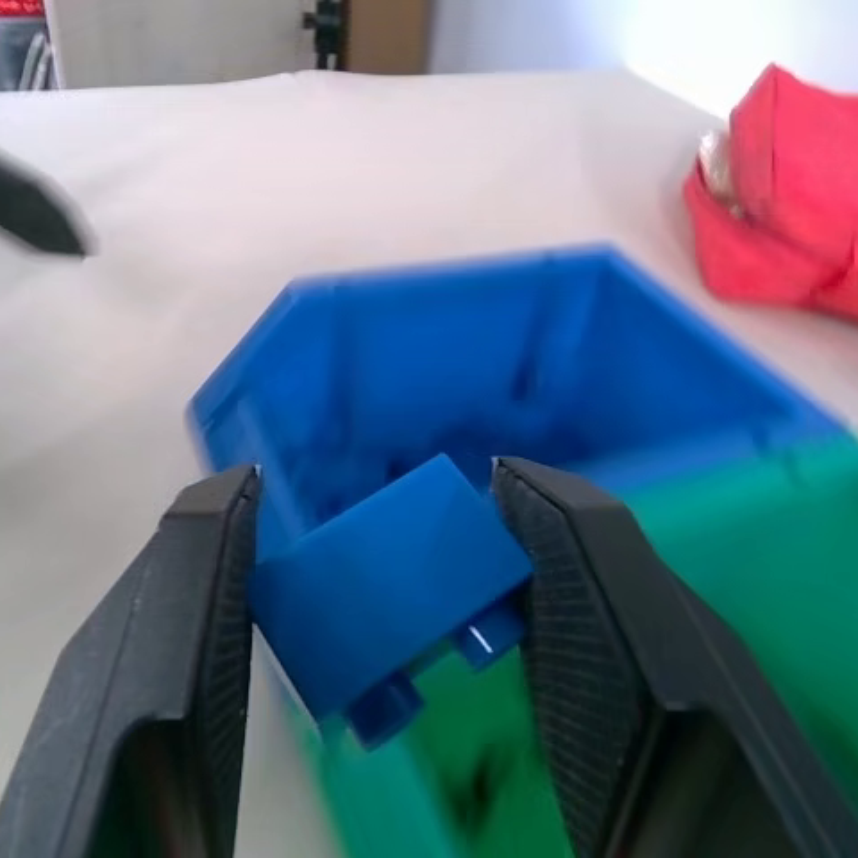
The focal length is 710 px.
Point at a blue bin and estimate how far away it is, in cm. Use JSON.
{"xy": [553, 358], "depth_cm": 29.2}
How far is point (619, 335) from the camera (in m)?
0.272
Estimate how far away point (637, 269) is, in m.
0.269
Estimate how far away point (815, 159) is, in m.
0.420
